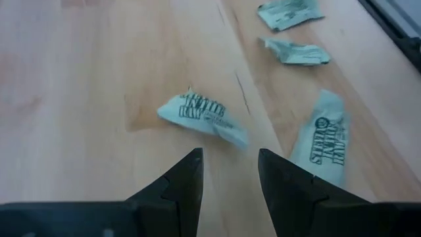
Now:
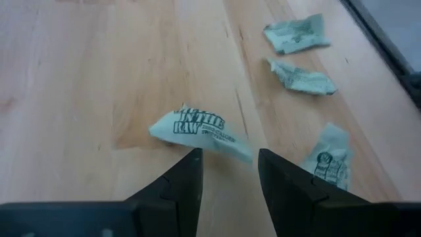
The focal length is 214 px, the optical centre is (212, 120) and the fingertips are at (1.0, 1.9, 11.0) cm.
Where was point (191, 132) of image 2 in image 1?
[194, 117]
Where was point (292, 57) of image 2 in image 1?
[286, 33]
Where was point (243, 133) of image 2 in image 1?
[244, 108]
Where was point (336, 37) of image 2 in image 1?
[330, 9]
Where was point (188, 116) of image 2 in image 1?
[192, 102]
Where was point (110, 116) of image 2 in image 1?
[122, 105]
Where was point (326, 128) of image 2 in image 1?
[322, 95]
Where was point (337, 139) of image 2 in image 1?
[333, 103]
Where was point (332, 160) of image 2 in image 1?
[329, 124]
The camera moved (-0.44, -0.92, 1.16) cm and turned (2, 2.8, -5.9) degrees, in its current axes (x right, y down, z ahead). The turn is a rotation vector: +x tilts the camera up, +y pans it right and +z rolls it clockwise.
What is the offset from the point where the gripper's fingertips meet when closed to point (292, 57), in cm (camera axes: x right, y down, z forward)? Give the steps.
In image 1: (286, 33)
Lens distortion: small
With the camera's turn undone = (286, 33) rotated by (-2, -2.8, 5.9) degrees = (282, 50)
Shift in x = 282 − 292 = -10 px
Pixels from centre = 282 − 212 = 70 px
Depth = (focal length × move right − pixels from centre × move ahead) / shift = (214 × (-0.44) − 70 × 1.16) / (-10) = (-94.16 − 81.2) / (-10) = -175.36 / (-10) = 17.5 cm
Right of the camera = (x − centre x) × depth / focal length = (292 − 212) × 17.5 / 214 = 6.5 cm
Down from the camera = (y − centre y) × depth / focal length = (57 − 120) × 17.5 / 214 = -5.2 cm
From the fingertips = (right, down, depth) − fingertips = (6.5, -5.2, 17.5) − (1.0, 1.9, 11.0) = (5.5, -7.1, 6.5) cm
Between the fingers? no
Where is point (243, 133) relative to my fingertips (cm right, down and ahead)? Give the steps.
In image 1: (244, 108)
Lens distortion: small
With the camera's turn undone = (244, 108) rotated by (-2, -2.8, 5.9) degrees = (234, 118)
Shift in y = 118 − 133 = -15 px
Pixels from centre = 118 − 120 = -2 px
Depth = (focal length × move down − pixels from centre × move ahead) / shift = (214 × (-0.92) − (-2) × 1.16) / (-15) = (-196.88 − (-2.32)) / (-15) = -194.56 / (-15) = 13.0 cm
Right of the camera = (x − centre x) × depth / focal length = (243 − 212) × 13.0 / 214 = 1.9 cm
Down from the camera = (y − centre y) × depth / focal length = (133 − 120) × 13.0 / 214 = 0.8 cm
From the fingertips = (right, down, depth) − fingertips = (1.9, 0.8, 13.0) − (1.0, 1.9, 11.0) = (0.9, -1.1, 2.0) cm
Between the fingers? no
